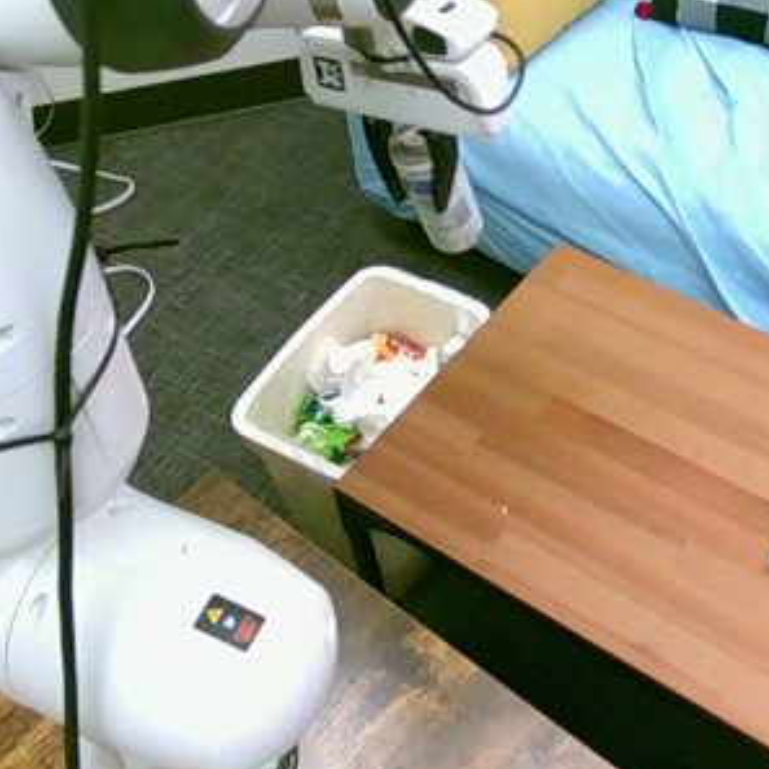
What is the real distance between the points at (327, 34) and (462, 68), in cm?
14.4
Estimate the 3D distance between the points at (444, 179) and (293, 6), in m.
0.255
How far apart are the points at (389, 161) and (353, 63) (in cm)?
10.2
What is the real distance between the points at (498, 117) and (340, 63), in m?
0.158
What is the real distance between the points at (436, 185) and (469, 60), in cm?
15.2
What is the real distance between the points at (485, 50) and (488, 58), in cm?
0.7
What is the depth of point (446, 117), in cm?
89.0
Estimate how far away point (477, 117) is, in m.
0.871
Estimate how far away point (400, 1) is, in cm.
74.0
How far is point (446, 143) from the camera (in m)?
0.929
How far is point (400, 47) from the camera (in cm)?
84.2
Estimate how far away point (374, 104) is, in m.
0.925
